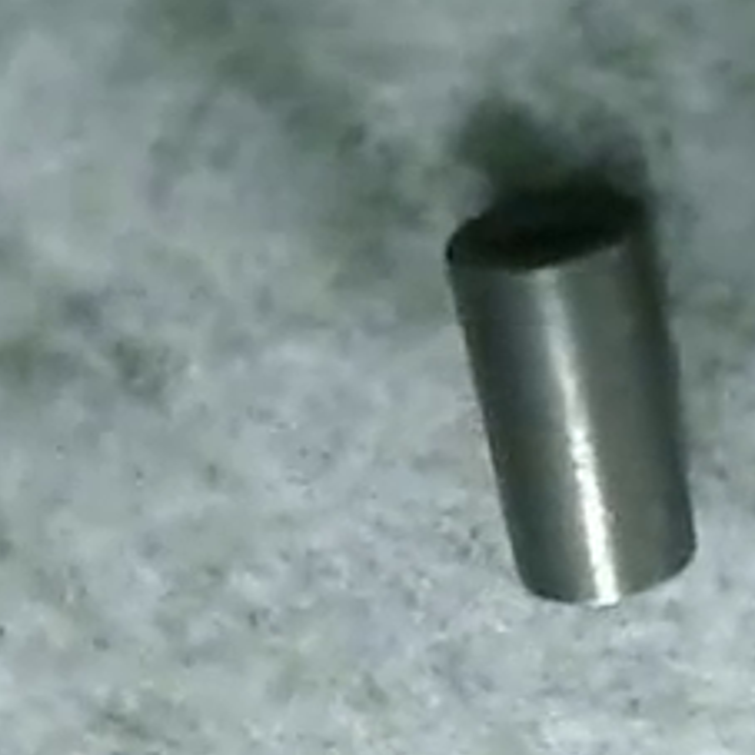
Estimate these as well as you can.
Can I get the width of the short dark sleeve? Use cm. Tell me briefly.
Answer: Around 1.8 cm across.
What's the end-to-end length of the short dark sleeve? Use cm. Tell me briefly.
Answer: close to 3.8 cm
